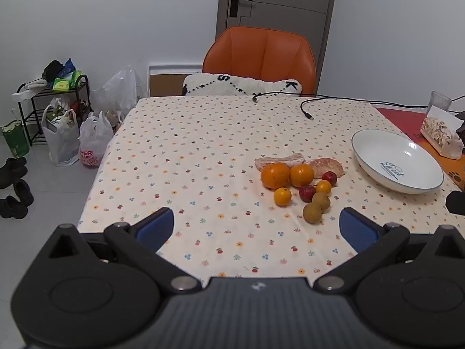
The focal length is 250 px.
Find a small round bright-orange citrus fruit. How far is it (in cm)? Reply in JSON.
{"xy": [282, 194], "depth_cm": 34.0}
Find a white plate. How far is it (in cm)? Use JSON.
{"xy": [390, 158], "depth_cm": 48.1}
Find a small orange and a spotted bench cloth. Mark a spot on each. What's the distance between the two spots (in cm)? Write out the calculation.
Small orange: pixel (274, 175), depth ≈ 35.8 cm
Spotted bench cloth: pixel (180, 153), depth ≈ 42.4 cm
Difference in the image plane ≈ 16.1 cm
Depth difference = 42.4 - 35.8 = 6.6 cm
Total distance = √(difference in the image plane² + depth difference²) = √(16.1² + 6.6²) = 17.4 cm
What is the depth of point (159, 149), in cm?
42.9
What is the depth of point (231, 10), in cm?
157.7
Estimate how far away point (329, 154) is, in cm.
47.7
